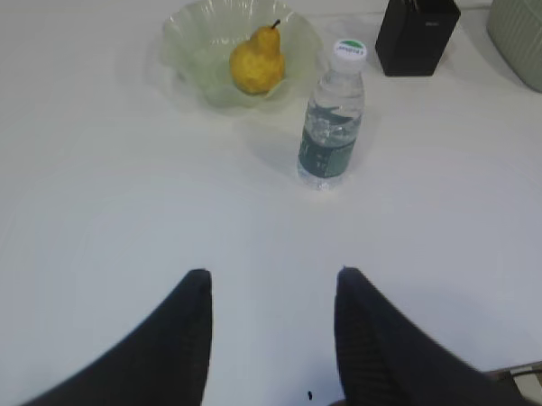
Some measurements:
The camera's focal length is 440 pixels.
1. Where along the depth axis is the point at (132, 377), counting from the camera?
approximately 0.072 m
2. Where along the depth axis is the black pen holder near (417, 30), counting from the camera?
approximately 0.571 m
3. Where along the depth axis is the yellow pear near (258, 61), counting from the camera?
approximately 0.545 m
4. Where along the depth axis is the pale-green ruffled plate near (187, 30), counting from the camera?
approximately 0.592 m
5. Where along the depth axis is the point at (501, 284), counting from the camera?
approximately 0.463 m
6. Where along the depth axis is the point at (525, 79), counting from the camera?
approximately 0.638 m
